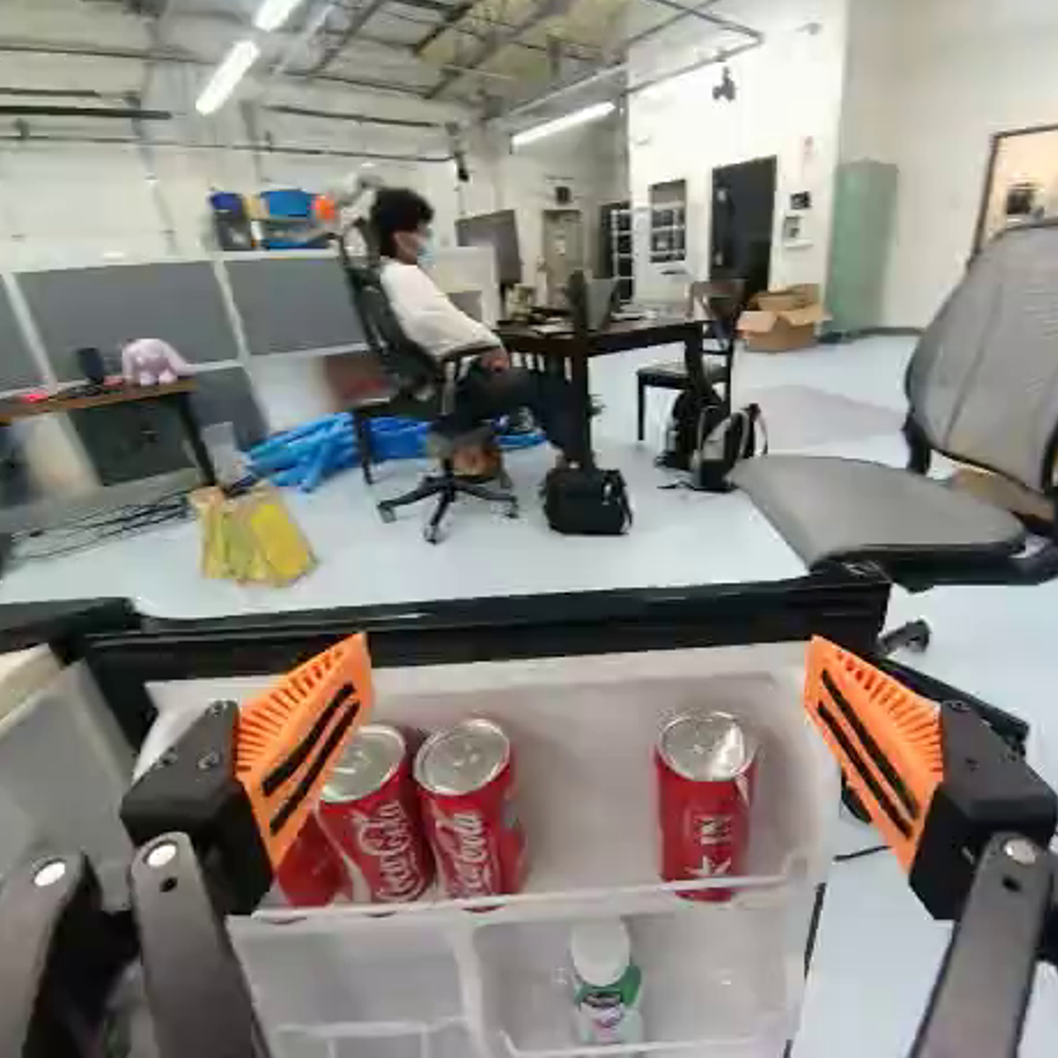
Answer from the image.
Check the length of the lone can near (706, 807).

~9 centimeters

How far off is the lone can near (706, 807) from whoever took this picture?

~29 centimeters

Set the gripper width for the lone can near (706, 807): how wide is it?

~5 centimeters

